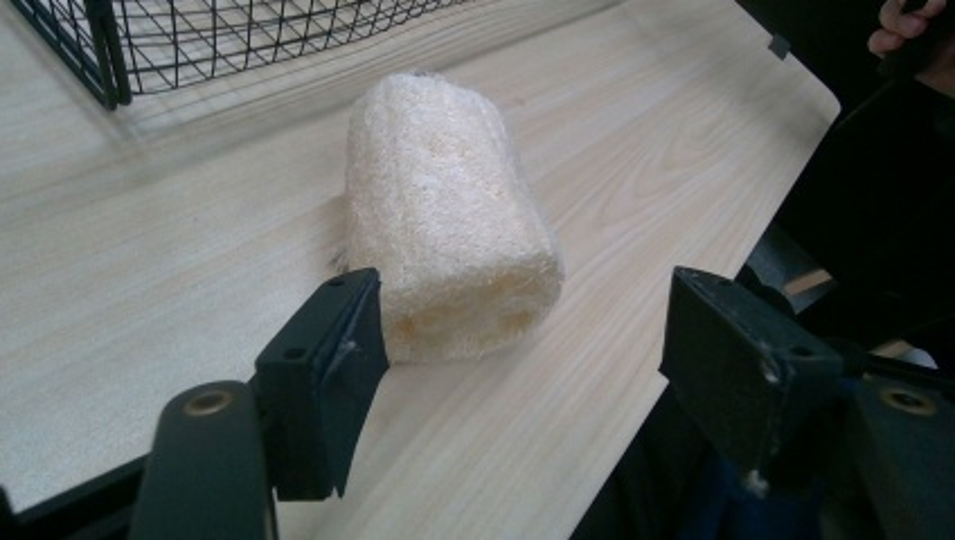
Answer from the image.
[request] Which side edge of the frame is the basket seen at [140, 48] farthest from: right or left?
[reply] right
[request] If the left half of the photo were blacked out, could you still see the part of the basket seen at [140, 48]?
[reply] no
